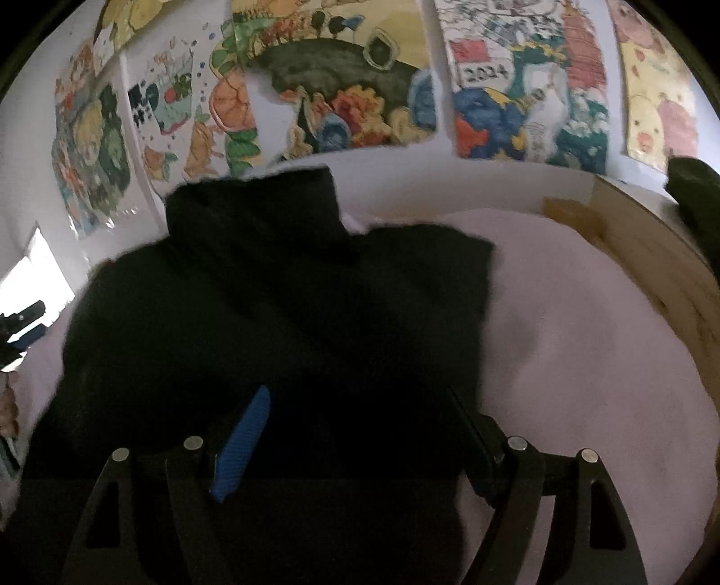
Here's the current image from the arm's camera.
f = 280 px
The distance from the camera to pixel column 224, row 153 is 13.7 inches.
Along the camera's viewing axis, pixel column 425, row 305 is 6.6 inches out.
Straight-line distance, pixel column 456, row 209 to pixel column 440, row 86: 7.2 inches.
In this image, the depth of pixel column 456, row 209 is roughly 14.2 inches.
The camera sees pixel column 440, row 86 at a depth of 9.7 inches.
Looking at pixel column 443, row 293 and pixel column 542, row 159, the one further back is pixel column 542, row 159.
